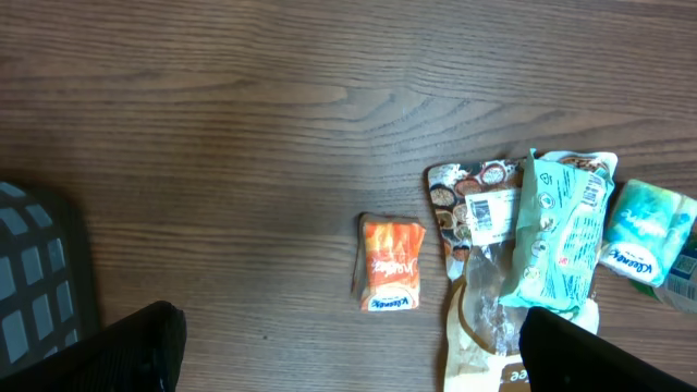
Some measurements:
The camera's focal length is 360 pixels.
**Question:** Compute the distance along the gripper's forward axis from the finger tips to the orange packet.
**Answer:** 15.0 cm

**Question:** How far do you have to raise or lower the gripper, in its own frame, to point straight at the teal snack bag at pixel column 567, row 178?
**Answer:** Down by 3.1 cm

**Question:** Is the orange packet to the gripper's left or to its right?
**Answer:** Right

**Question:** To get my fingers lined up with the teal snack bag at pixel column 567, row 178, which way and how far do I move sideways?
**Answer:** Right by 16.4 cm

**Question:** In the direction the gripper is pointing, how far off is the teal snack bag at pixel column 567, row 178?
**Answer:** 17.3 cm

